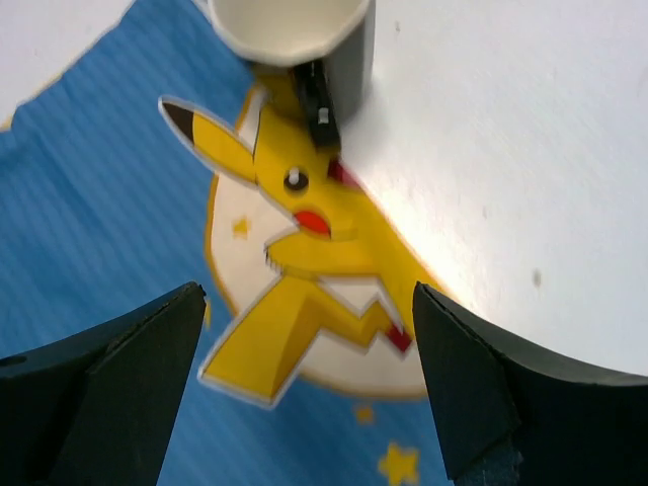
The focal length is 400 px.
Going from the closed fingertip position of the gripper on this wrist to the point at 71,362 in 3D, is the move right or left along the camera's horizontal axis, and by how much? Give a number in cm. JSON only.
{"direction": "left", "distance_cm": 4.1}

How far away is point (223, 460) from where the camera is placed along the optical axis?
0.908 ft

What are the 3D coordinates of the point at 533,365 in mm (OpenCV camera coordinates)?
(39, 22, 74)

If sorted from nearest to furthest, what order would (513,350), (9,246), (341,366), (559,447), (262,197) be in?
(559,447) < (513,350) < (341,366) < (262,197) < (9,246)

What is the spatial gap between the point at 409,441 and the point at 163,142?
28.4 cm

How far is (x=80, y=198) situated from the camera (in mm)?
315

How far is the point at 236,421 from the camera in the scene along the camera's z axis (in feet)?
0.914

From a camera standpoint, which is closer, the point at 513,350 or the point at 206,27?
the point at 513,350

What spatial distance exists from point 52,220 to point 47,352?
28.8 centimetres

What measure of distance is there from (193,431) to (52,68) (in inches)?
12.68

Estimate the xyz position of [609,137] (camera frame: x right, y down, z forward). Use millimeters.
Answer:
(193, -76, 265)

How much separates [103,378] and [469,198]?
0.818ft

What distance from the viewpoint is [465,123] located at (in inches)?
11.00

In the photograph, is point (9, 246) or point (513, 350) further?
point (9, 246)

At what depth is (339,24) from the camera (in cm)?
18.2

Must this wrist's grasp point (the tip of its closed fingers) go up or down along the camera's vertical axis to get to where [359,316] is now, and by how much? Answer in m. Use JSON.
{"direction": "down", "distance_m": 0.030}

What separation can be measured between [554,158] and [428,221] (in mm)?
95

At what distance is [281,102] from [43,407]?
0.233 m

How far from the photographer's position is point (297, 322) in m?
0.280

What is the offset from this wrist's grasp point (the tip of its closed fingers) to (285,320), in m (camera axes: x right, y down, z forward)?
(-0.022, 0.034, 0.132)

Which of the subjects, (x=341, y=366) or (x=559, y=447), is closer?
(x=559, y=447)

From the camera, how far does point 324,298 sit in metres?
0.279

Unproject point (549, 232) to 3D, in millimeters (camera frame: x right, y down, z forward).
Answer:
(151, -11, 264)

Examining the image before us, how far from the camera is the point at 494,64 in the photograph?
11.06 inches

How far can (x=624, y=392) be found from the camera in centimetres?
4.5

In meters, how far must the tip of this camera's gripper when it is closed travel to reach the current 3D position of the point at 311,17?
0.130

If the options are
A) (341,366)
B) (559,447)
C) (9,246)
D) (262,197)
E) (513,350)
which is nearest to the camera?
(559,447)
